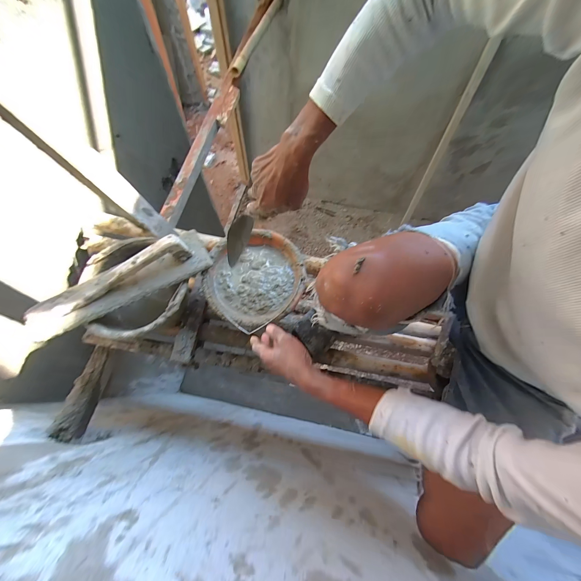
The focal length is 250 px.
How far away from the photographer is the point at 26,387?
0.84 meters

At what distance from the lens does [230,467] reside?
0.73m

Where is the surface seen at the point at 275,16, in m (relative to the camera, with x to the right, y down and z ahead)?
(-0.109, -2.055, 1.899)

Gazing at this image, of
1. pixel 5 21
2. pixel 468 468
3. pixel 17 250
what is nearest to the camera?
pixel 468 468

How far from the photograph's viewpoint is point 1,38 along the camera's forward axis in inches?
24.75

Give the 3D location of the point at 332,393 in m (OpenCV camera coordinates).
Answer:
(0.067, 0.165, 0.405)

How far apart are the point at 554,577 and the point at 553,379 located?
63.3 cm

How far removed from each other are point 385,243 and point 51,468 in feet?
2.45

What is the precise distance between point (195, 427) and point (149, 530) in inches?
31.08

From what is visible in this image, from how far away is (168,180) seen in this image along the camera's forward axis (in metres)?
1.52

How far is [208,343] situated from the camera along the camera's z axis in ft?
2.54

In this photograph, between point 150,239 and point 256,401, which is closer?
point 150,239

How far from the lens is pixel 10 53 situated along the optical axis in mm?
649

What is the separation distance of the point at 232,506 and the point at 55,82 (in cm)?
123.9

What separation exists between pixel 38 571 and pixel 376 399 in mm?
455

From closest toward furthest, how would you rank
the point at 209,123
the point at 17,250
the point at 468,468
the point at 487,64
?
the point at 468,468
the point at 17,250
the point at 209,123
the point at 487,64

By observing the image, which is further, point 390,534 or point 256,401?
point 256,401

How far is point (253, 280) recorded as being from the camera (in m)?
0.67

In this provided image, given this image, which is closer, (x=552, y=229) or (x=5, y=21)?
(x=552, y=229)

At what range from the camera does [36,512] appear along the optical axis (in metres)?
0.38

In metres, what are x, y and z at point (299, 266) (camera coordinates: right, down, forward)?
(0.023, -0.064, 0.667)

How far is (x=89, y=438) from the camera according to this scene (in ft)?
2.51

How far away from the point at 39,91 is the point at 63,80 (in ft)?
0.31
